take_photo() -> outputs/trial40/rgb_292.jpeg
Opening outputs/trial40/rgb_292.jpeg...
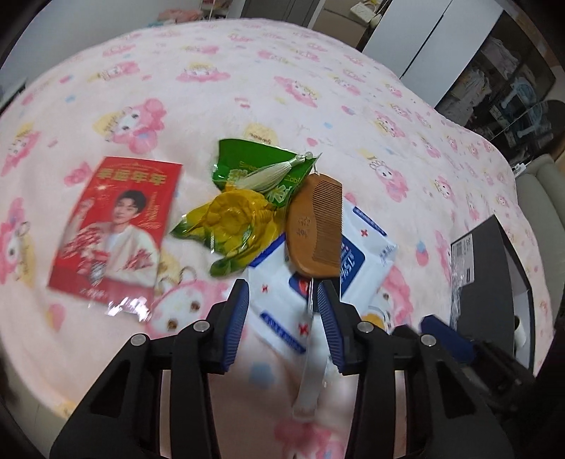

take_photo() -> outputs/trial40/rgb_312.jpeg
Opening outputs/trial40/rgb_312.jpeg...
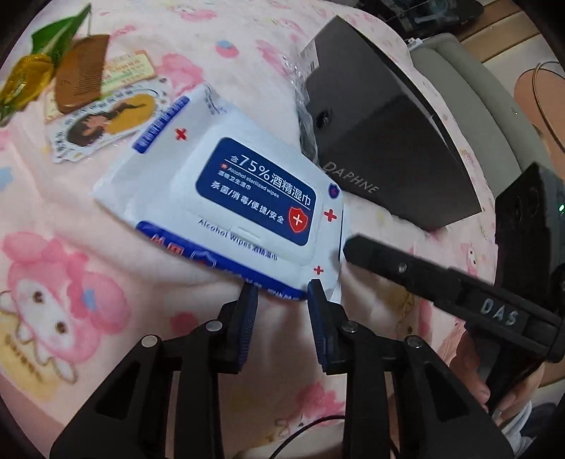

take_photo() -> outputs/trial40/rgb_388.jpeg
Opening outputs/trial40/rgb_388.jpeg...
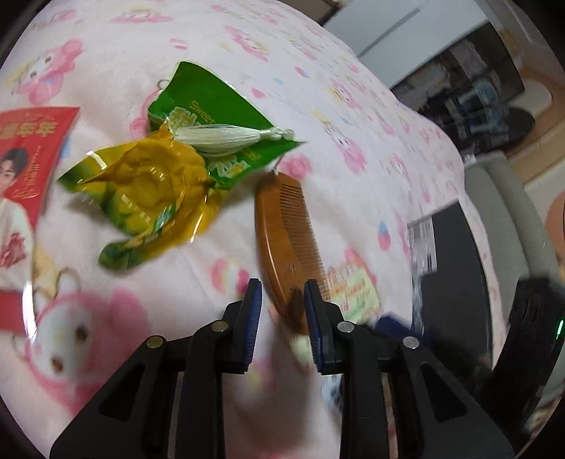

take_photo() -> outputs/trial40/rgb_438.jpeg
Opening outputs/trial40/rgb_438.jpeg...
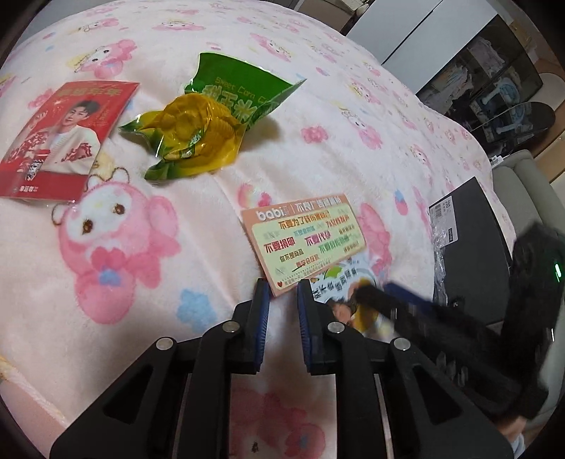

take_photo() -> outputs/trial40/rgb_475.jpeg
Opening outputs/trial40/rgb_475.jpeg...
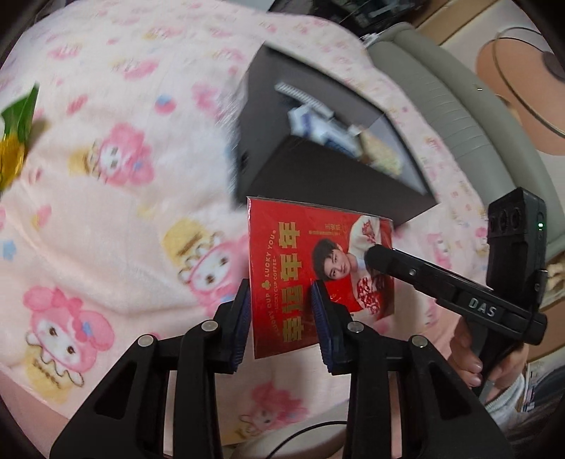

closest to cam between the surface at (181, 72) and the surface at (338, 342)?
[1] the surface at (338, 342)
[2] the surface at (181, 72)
1
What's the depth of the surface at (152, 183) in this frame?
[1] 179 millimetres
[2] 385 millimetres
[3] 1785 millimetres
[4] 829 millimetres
1
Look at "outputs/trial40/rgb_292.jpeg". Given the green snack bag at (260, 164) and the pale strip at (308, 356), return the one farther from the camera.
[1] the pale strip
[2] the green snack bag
2
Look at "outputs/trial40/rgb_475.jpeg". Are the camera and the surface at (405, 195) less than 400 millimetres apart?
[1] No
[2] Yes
2
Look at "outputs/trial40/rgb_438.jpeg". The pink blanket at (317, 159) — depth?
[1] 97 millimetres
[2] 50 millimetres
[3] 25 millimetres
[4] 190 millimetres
4
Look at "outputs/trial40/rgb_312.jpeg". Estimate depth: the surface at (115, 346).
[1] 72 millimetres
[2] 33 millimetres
1
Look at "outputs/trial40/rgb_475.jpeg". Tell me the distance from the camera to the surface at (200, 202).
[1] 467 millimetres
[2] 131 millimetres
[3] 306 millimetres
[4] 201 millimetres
4
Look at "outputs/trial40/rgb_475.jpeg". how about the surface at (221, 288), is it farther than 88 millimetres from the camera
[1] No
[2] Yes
2
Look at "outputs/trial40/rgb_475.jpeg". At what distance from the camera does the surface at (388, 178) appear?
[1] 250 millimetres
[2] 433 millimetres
1
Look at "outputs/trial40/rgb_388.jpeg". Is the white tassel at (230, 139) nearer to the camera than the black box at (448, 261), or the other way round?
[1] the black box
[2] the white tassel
2
